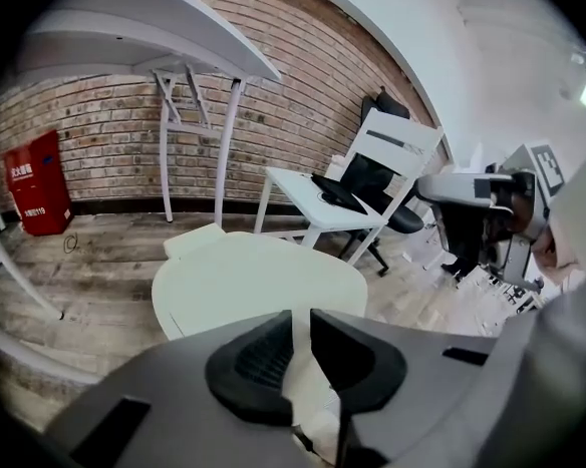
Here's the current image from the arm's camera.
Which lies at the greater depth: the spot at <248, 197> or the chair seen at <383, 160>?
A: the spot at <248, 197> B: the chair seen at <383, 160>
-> A
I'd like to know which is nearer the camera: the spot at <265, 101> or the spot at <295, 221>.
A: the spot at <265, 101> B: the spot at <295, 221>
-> A
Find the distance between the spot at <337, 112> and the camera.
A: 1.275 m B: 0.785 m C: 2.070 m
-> B
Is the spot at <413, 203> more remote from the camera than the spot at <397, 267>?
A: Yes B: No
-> A
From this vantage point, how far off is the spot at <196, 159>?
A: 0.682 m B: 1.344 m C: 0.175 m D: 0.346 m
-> A
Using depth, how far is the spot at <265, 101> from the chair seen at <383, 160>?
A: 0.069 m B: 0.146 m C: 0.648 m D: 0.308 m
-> C
